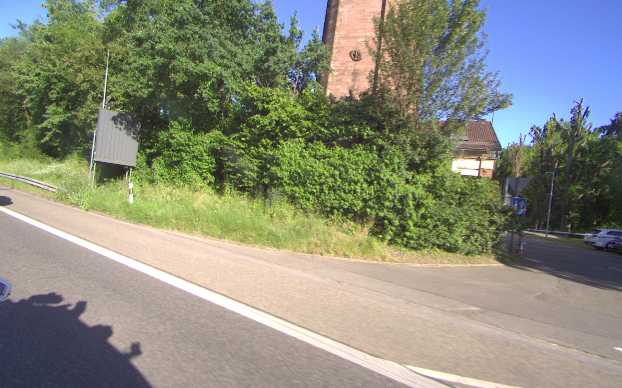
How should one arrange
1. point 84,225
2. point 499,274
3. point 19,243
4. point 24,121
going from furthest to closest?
point 24,121
point 84,225
point 499,274
point 19,243

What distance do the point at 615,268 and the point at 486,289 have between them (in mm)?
8718

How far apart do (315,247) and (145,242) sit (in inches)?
177

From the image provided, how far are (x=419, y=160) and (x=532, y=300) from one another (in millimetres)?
4485

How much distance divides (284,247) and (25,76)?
2731 cm

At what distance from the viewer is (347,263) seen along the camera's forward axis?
8.69m

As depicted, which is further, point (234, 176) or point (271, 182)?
point (234, 176)

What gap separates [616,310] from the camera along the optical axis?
6556 millimetres

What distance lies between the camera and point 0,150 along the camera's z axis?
3850 cm

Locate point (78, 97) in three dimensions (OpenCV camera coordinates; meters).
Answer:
(-17.84, -7.77, 24.43)

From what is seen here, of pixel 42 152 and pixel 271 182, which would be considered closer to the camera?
pixel 271 182

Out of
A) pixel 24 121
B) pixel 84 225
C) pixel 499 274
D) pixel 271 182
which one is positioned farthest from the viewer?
pixel 24 121

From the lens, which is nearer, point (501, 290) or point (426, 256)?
point (501, 290)

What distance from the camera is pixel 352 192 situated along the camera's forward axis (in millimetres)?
10237

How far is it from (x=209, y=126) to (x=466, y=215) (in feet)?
41.5

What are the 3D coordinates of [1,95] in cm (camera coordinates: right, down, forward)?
(-3070, -1020, 3160)

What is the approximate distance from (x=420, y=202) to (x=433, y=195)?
3.07 feet

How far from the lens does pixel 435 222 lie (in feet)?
30.9

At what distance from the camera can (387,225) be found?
951 cm

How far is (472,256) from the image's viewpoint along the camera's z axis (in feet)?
32.7

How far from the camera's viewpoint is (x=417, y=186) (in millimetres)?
10095

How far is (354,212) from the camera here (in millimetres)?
10452

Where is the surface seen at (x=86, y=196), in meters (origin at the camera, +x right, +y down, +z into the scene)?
(-9.88, -0.27, 14.02)
